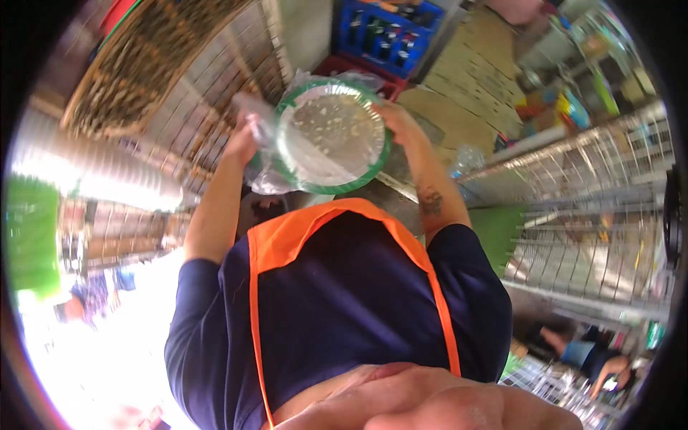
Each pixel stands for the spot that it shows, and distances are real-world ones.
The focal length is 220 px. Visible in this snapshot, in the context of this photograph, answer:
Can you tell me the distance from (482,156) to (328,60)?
3.226ft

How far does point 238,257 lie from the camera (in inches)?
10.48

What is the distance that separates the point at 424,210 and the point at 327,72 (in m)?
0.912

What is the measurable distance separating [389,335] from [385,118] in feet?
1.285

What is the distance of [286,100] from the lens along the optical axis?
1.351 feet

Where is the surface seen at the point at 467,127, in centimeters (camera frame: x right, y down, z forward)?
(83.9, -63.9, 125.6)

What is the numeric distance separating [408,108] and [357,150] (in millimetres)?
1062

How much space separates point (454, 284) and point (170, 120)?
58.3 cm

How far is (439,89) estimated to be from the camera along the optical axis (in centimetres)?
125.2

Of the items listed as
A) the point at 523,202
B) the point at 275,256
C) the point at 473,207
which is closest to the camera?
the point at 275,256

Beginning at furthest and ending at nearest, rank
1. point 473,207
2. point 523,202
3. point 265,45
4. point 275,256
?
1. point 473,207
2. point 523,202
3. point 265,45
4. point 275,256

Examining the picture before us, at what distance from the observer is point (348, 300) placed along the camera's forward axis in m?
0.210

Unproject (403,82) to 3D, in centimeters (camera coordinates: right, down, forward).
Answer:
(29.2, -69.2, 93.0)

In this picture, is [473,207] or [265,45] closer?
[265,45]

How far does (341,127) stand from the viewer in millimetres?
440

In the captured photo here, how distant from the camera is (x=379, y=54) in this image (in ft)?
2.589

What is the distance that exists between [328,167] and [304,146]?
0.068 metres

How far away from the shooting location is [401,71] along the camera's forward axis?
0.842 metres

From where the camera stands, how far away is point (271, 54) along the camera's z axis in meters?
0.486

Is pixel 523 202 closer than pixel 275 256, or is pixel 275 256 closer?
pixel 275 256

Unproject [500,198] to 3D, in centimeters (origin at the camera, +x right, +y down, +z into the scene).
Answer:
(64.7, -9.3, 75.2)

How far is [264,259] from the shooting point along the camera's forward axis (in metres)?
0.257

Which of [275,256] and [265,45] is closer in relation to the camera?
[275,256]
